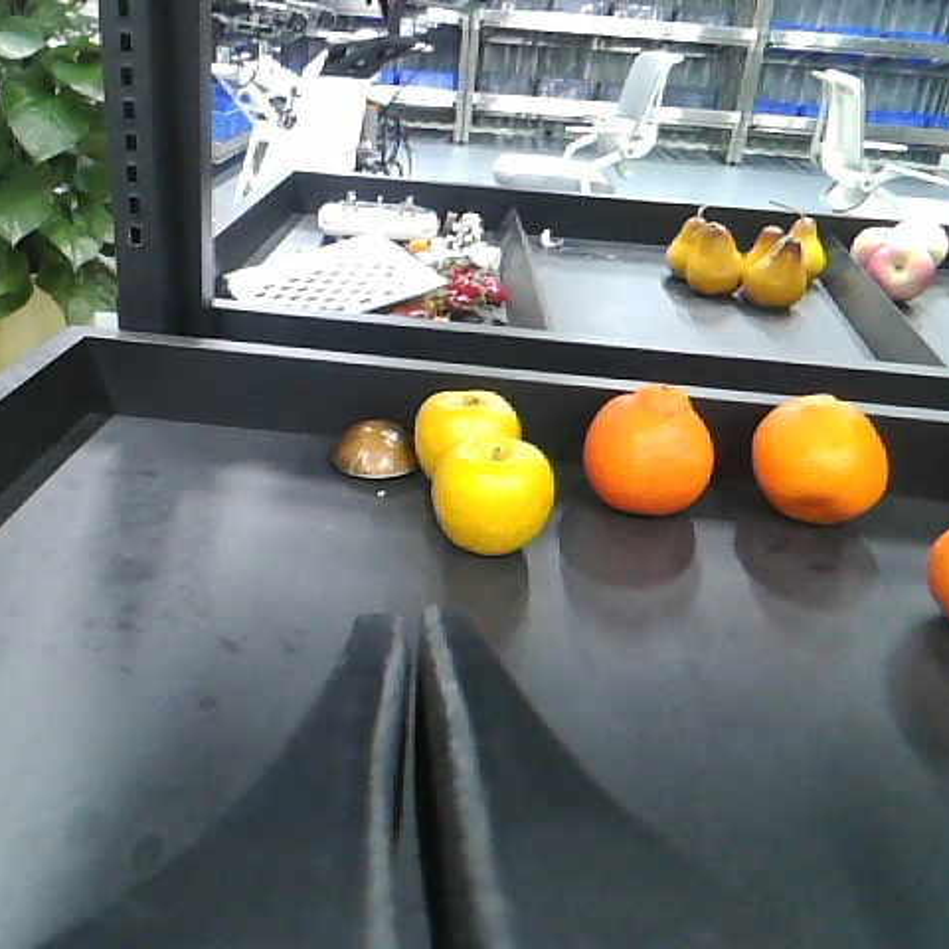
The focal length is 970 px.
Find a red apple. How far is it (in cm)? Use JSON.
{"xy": [904, 267], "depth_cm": 134.6}
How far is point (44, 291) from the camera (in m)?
2.320
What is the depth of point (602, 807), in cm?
7.5
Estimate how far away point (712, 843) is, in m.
0.455
